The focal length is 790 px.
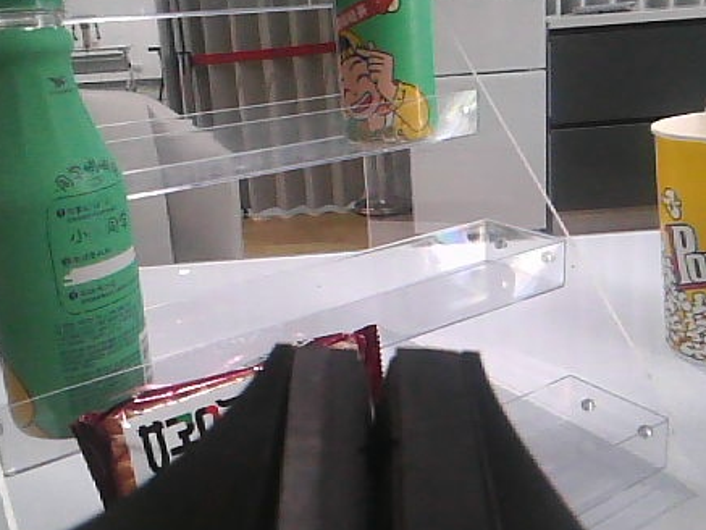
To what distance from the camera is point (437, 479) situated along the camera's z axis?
8.4 centimetres

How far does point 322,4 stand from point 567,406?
1.108 ft

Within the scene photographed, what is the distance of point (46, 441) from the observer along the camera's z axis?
14.08 inches

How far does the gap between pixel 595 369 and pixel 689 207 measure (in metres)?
0.143

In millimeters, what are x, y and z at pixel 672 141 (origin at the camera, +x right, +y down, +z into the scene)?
(228, -88, 556)

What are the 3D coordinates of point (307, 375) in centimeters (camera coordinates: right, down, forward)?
(-0.6, 1.5, 10.6)

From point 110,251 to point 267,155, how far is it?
142 mm

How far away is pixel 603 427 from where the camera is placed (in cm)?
53.1

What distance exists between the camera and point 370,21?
0.492 m

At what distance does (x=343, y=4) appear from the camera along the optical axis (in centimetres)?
50.1

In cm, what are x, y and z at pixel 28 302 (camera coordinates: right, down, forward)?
(-13.9, 1.6, 34.8)

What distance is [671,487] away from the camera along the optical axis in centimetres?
46.5

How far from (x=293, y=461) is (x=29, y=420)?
0.303 meters

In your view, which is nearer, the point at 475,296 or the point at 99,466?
the point at 99,466

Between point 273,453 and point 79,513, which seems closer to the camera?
point 273,453

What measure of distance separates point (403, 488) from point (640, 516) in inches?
16.06

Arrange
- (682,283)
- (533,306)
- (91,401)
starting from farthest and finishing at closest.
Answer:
(533,306) > (682,283) > (91,401)

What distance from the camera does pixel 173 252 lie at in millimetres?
1666

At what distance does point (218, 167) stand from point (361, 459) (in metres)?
0.381

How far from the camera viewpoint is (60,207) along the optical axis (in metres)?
0.337

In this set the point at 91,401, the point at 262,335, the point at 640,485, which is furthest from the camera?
the point at 640,485

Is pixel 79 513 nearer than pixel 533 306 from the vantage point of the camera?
Yes

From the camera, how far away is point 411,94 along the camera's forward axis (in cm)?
51.1
